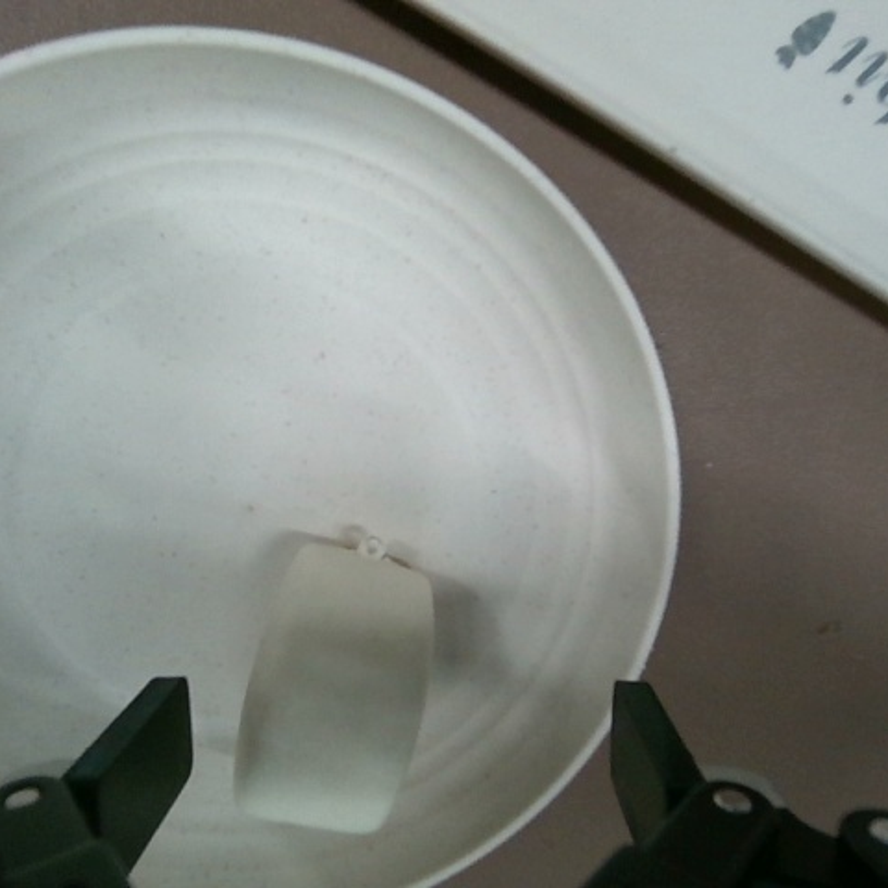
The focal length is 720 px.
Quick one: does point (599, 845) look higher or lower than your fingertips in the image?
lower

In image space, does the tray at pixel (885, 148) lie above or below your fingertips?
above

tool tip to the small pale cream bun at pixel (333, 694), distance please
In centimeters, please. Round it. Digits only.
3

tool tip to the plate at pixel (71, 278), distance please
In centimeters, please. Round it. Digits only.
12

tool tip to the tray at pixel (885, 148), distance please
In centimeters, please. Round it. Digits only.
18

